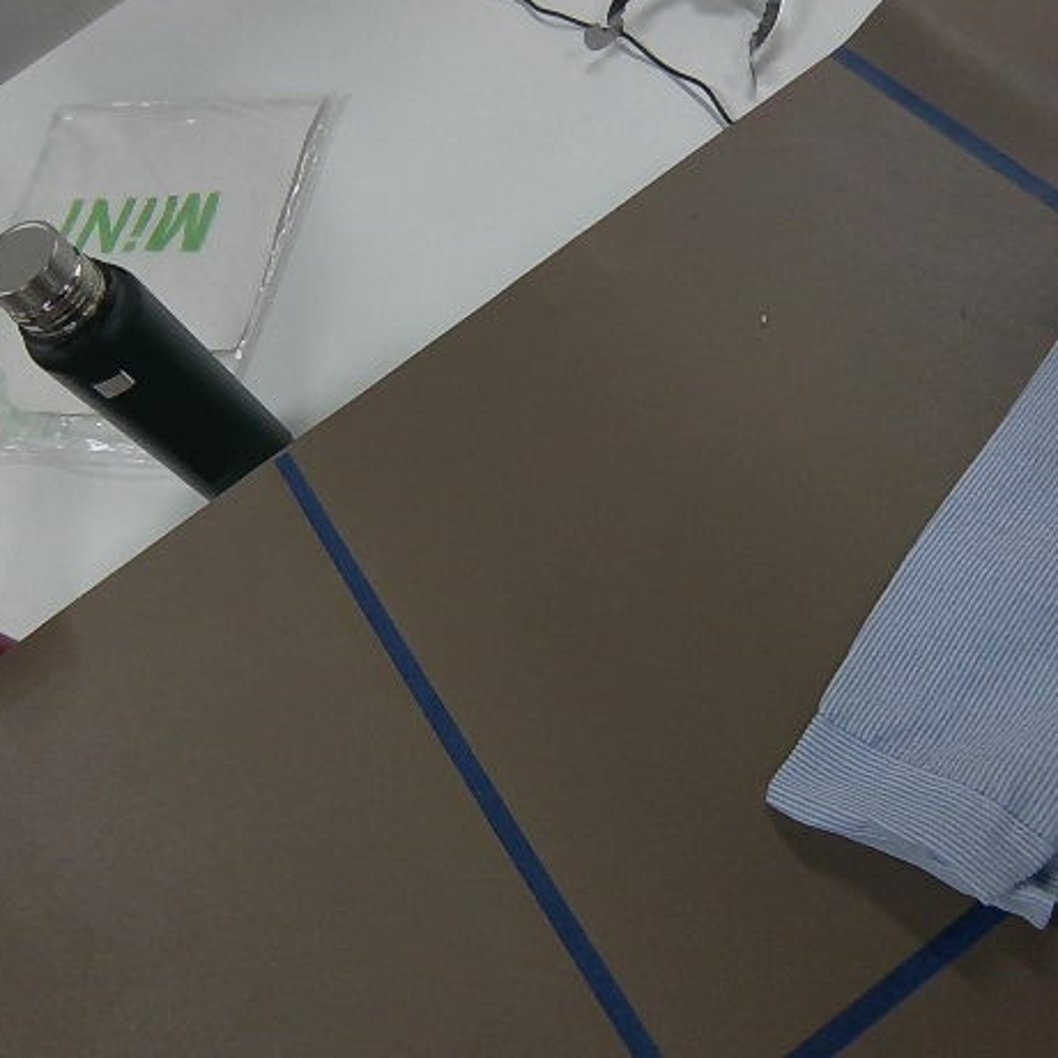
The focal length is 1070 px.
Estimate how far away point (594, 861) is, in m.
0.458
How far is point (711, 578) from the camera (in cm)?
50.1
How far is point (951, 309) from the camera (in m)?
0.532
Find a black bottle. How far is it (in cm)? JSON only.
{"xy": [97, 332], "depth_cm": 55.8}
